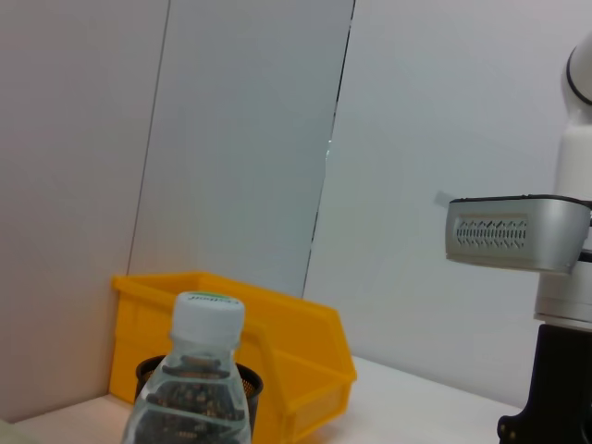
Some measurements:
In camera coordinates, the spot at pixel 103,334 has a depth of five hundred fifty-one millimetres.
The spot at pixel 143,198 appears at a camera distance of five hundred sixty-seven millimetres.
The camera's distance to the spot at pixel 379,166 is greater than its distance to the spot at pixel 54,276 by three hundred eighty-three millimetres.
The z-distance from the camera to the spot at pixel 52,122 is four hundred sixty-one millimetres.
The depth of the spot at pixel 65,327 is five hundred ten millimetres.
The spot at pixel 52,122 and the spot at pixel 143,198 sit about one hundred twenty-nine millimetres from each other.
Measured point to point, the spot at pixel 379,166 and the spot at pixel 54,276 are five hundred thirty millimetres apart.
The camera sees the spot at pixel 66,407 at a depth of five hundred twenty-three millimetres.
